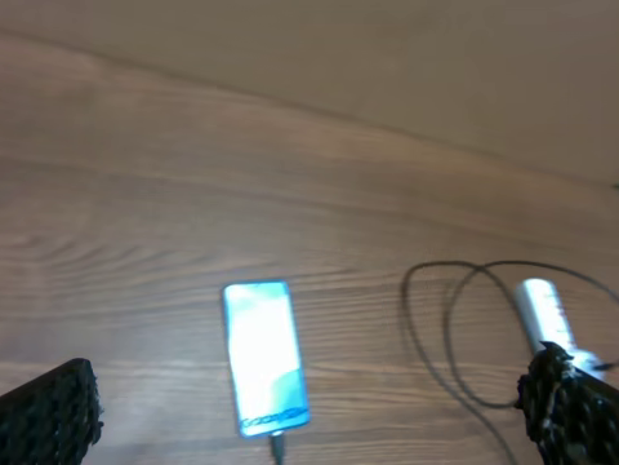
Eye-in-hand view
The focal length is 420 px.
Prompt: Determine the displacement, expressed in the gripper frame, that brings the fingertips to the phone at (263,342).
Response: 1.6 inches to the left; 9.2 inches down; 11.2 inches forward.

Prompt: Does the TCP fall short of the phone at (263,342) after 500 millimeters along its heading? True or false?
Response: False.

